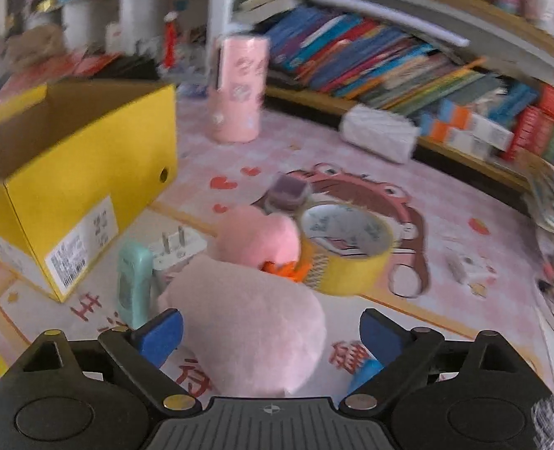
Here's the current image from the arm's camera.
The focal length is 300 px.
Prompt: closer one? the spot at pixel x=287, y=189 / the spot at pixel x=324, y=308
Response: spot at pixel x=324, y=308

Prompt: What's the 3D distance the spot at pixel x=238, y=12 to the spot at pixel x=463, y=336 (meters)? Leave out the unit.
Response: 0.689

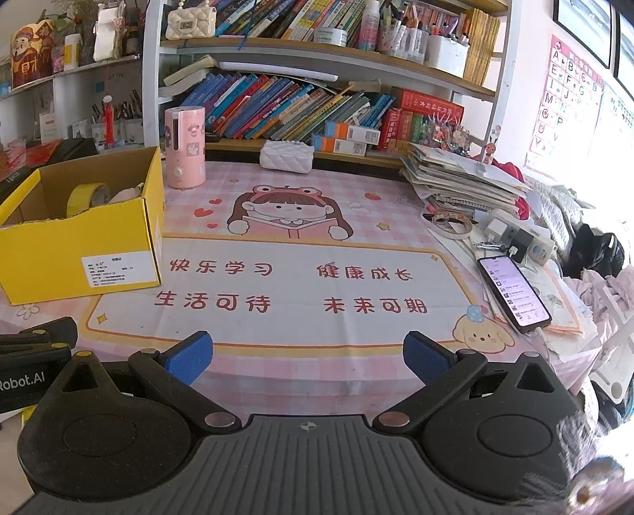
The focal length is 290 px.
Prompt: closer one? the spot at pixel x=176, y=154 / the spot at pixel x=176, y=237
Response: spot at pixel x=176, y=237

Prompt: What's the 3D distance the spot at pixel x=206, y=390 to the spot at pixel x=473, y=224 (meters)? Leave out the unit.
Response: 0.603

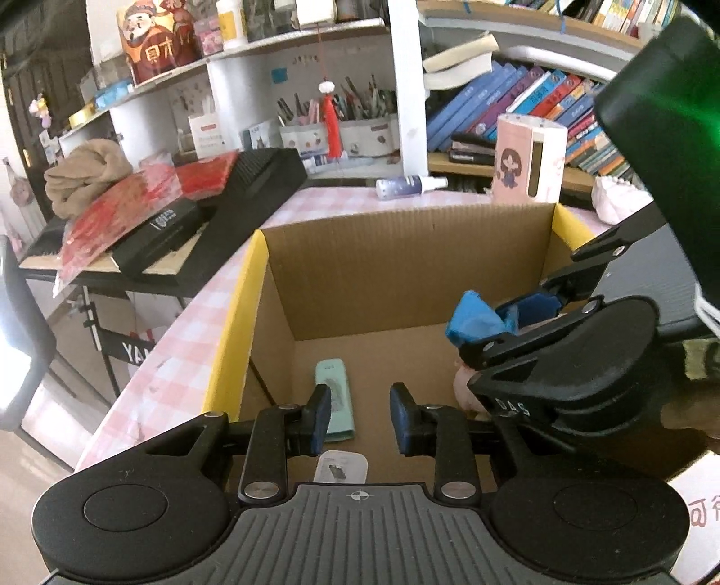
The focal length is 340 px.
Prompt: closer one? the spot at pixel x=308, y=387 / the spot at pixel x=453, y=170
Response: spot at pixel x=308, y=387

Prompt: What's the 3D distance the spot at pixel x=169, y=323 to the spot at pixel x=324, y=327 (meters)? Leave out the unit.
Response: 1.081

